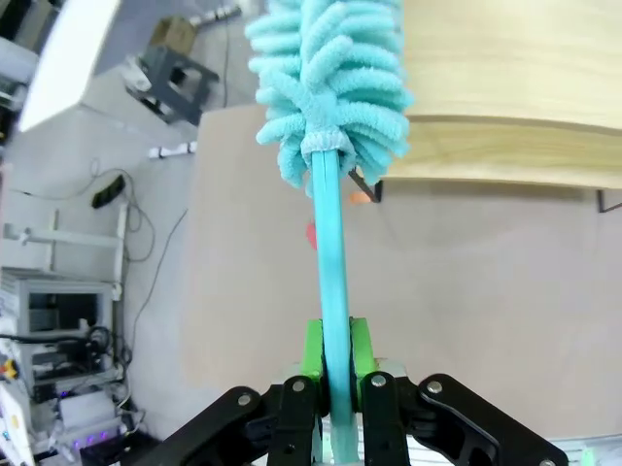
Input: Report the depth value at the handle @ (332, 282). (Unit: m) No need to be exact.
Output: I'd say 0.12 m.
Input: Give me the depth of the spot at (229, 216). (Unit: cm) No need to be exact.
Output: It's roughly 68 cm from the lens.
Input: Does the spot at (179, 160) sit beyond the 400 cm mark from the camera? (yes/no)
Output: No.
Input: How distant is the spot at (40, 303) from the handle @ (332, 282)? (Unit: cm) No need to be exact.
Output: About 201 cm.
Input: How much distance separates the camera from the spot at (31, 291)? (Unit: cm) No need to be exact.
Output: About 132 cm.
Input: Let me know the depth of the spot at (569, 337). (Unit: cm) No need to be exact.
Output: Its depth is about 46 cm.
